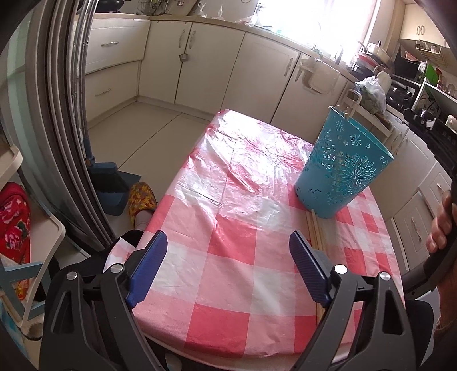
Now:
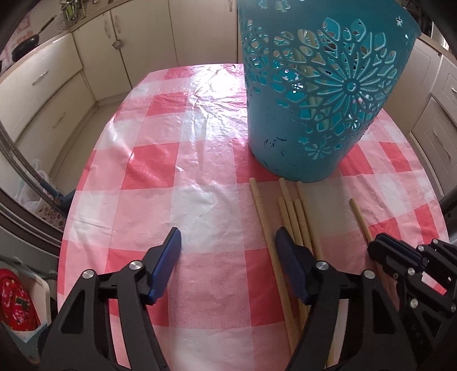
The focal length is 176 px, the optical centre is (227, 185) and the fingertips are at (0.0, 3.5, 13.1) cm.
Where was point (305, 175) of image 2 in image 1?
[320, 212]
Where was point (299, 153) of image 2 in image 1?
[324, 199]
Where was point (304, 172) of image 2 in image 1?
[321, 210]
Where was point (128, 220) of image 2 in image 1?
[231, 202]
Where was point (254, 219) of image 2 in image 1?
[297, 224]
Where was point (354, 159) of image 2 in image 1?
[344, 215]
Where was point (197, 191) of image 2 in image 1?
[271, 202]
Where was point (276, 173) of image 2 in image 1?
[306, 207]
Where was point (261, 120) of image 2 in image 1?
[312, 179]
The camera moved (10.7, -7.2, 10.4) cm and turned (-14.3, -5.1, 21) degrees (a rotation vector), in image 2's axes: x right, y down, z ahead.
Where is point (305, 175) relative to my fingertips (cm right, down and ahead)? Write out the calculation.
In image 1: (320, 212)
Lens distortion: large, but it has little effect on this depth
Corrected for the turn = (320, 212) rotated by (14.3, 5.1, -21) degrees = (338, 128)
Parallax in y = 128 - 175 = -47 px
Pixels from centre = 128 - 185 = -57 px
Depth = (focal length · move down - pixels from centre · move ahead) / parallax = (176 · (-7.2) - (-57) · 10.4) / (-47) = (-1267.2 - (-592.8)) / (-47) = -674.4 / (-47) = 14.3 cm
Right of the camera ≈ 6.9 cm
Down from the camera ≈ -0.9 cm
From the fingertips = (right, down, depth) - fingertips = (6.9, -0.9, 14.3) - (0.0, 3.5, 13.1) = (6.9, -4.4, 1.2) cm
Is that point where the fingertips would close? no
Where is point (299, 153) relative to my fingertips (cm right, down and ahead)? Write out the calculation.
In image 1: (324, 199)
Lens distortion: too large to triangulate
Estimated depth ≈ 11.8 cm
Right of the camera ≈ 5.2 cm
Down from the camera ≈ -2.3 cm
From the fingertips = (right, down, depth) - fingertips = (5.2, -2.3, 11.8) - (0.0, 3.5, 13.1) = (5.2, -5.8, -1.3) cm
Is that point where the fingertips would close? no
